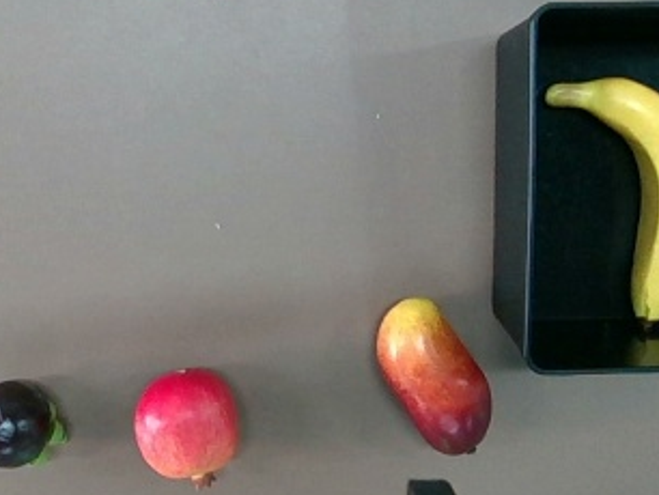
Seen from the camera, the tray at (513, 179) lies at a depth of 60.7 centimeters.
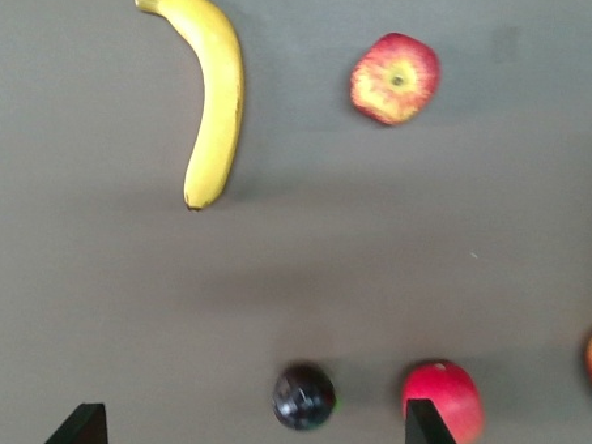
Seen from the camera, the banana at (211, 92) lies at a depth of 41.9 centimeters.
